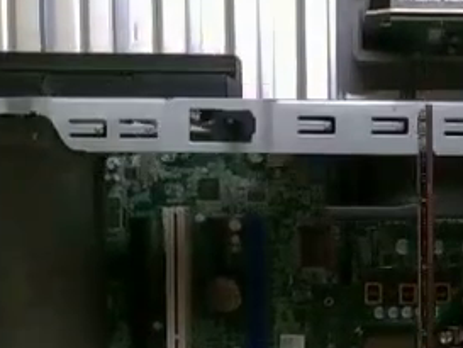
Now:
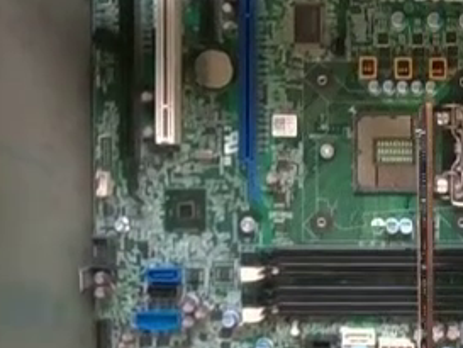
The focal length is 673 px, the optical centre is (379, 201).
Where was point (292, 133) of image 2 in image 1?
out of view
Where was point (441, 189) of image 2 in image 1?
out of view
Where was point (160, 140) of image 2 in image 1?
out of view
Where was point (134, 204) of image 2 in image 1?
out of view
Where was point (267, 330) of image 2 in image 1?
out of view
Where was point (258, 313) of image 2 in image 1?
out of view
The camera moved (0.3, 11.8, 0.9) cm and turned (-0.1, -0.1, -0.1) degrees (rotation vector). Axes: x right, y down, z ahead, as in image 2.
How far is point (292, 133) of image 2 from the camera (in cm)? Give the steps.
Match in image 1: out of view, so can't triangulate
Depth ≈ 35.6 cm
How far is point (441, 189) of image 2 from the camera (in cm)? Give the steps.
Match in image 1: out of view, so can't triangulate
Depth ≈ 35.7 cm
